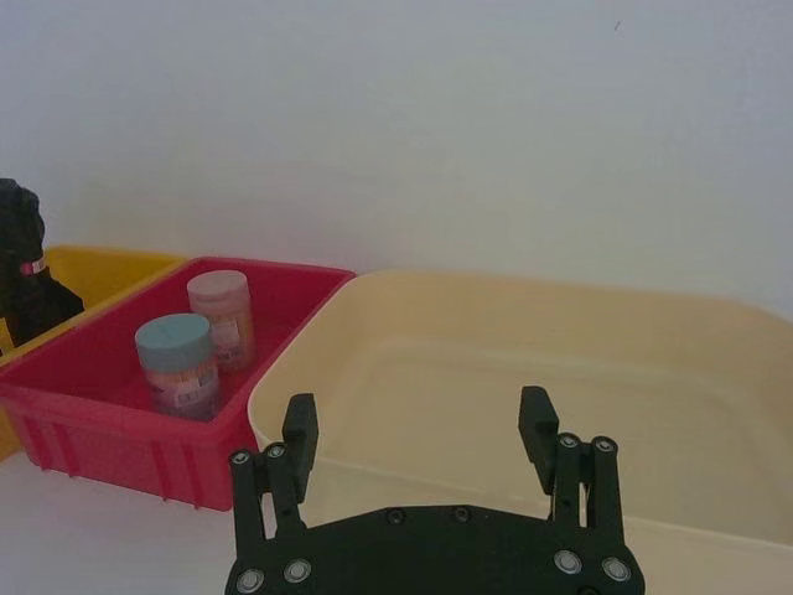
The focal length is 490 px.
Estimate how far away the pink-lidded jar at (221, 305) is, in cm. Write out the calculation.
Real span ≈ 9.0 cm
Endpoints: (214, 270), (234, 371)
Span in pixels = sqrt((234 - 214)^2 + (371 - 270)^2) = 103 px
Depth = focal length * real span / span in pixels = 490 * 9.0 / 103 = 42.8 cm
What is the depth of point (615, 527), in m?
0.122
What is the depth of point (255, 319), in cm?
50.6
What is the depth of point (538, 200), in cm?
41.0
